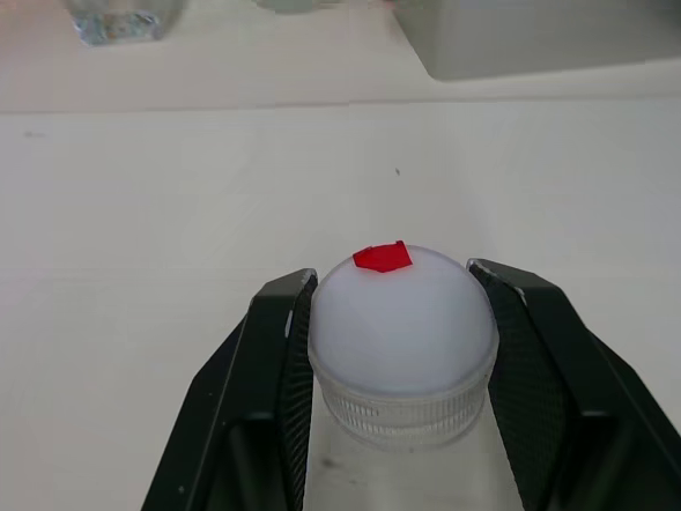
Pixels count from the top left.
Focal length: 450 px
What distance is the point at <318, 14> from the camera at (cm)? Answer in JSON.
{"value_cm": 34.4}

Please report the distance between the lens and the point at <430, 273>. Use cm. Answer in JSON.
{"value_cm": 8.8}

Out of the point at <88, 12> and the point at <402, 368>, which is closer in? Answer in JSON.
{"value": "point at <402, 368>"}

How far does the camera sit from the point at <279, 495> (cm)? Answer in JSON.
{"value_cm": 6.5}

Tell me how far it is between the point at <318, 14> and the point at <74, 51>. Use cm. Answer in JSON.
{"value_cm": 17.6}

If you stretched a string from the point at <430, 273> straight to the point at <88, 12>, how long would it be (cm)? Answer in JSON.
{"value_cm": 30.2}

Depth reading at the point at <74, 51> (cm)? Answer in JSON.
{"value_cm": 31.2}

